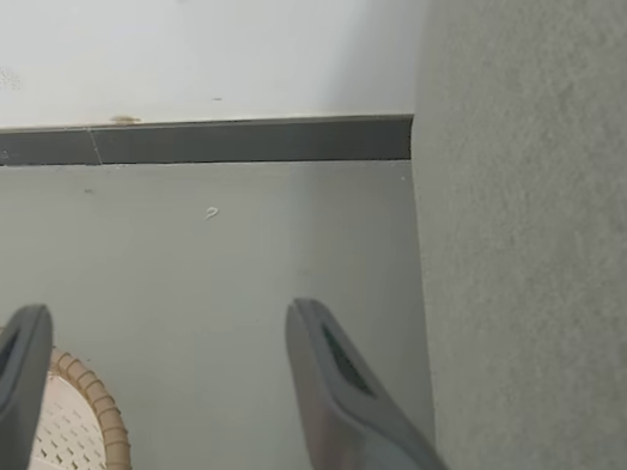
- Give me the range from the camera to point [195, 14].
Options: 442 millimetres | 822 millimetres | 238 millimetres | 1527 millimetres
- 442 millimetres
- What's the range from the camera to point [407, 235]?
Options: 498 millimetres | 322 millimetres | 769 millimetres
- 498 millimetres
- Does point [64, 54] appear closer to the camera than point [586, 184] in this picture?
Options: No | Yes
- No
